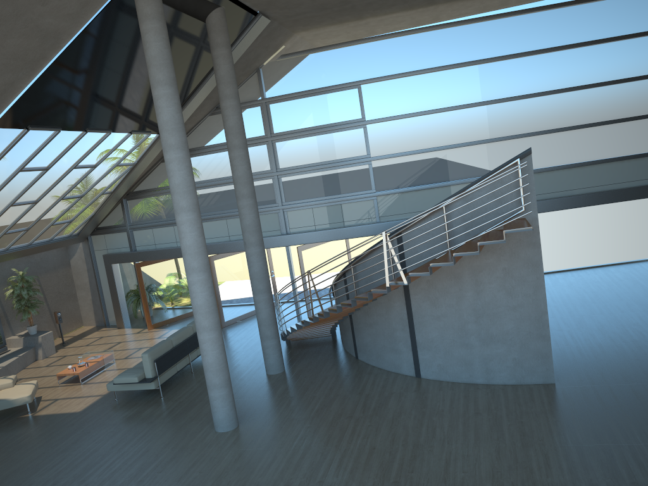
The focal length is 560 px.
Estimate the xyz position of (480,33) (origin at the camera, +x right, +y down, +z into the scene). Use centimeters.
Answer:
(369, -495, 1323)

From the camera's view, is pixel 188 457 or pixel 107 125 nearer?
pixel 188 457

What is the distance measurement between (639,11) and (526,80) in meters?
2.87

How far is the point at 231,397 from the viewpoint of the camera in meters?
8.81

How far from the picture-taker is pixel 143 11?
26.1 ft

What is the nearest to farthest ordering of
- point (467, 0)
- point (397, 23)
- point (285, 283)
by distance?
point (467, 0), point (397, 23), point (285, 283)

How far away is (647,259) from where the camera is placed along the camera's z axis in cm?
1538

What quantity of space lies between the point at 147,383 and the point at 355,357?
4.02m

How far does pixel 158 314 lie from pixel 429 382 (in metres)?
9.56

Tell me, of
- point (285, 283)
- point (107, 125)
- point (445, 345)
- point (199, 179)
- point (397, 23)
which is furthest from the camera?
point (285, 283)

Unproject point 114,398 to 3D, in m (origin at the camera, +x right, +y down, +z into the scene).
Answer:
(-4.09, 3.05, 10.97)

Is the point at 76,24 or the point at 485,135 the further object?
the point at 485,135

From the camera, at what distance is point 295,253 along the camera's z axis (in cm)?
2724

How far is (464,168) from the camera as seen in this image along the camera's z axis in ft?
44.9

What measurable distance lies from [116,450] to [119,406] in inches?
76.5

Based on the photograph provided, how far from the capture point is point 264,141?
47.1 feet

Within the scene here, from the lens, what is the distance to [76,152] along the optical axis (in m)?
11.6

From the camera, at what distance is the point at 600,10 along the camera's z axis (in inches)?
509

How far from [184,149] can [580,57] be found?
9.84 metres

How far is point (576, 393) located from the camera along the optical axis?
8219 millimetres

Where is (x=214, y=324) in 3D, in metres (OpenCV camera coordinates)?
(-1.68, 1.24, 8.58)

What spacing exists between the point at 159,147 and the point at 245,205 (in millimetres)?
4904

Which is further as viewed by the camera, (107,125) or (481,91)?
(481,91)
